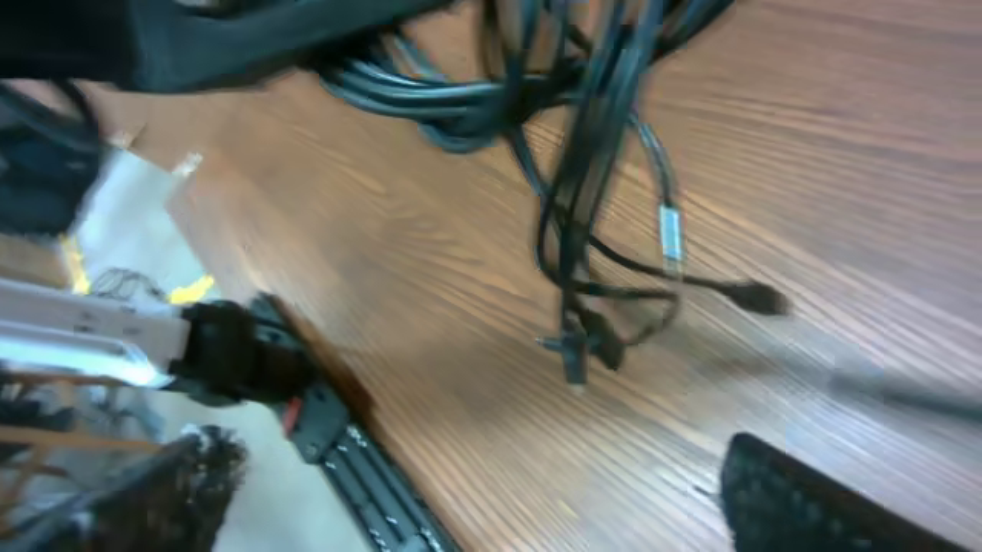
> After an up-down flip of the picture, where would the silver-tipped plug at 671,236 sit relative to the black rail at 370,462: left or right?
right
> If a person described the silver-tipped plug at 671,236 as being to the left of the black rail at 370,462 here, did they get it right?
no
